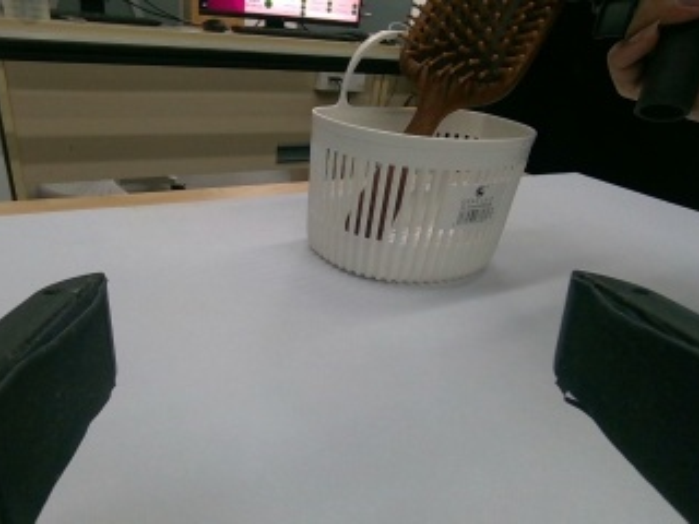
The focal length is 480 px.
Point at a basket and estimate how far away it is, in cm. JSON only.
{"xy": [411, 193], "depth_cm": 29.4}
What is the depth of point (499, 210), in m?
0.318
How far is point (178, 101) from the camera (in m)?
1.391
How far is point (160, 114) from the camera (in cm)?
138.7
